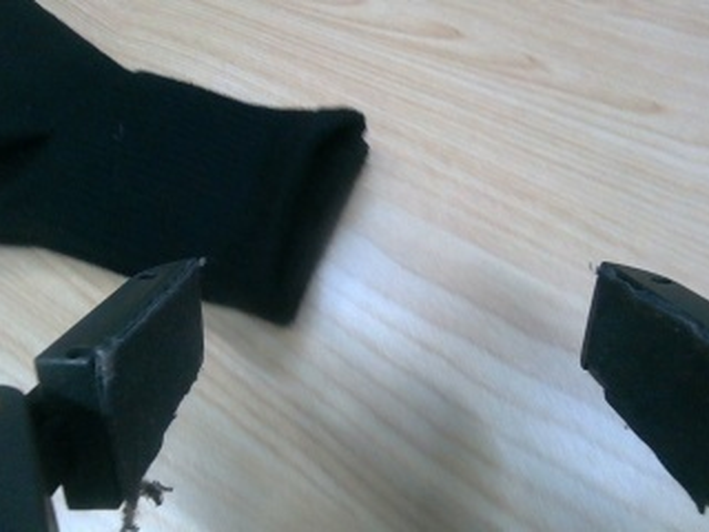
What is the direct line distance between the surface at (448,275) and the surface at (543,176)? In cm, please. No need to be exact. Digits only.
6
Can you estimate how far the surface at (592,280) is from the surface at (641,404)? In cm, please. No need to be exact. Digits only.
8
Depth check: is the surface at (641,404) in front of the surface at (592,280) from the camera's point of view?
yep
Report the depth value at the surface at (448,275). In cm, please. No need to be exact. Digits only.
15
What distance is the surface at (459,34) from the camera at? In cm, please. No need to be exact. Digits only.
21
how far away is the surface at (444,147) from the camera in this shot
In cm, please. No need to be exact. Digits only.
18
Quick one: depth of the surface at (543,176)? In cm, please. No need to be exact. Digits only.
17
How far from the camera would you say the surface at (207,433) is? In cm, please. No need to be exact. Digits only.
13
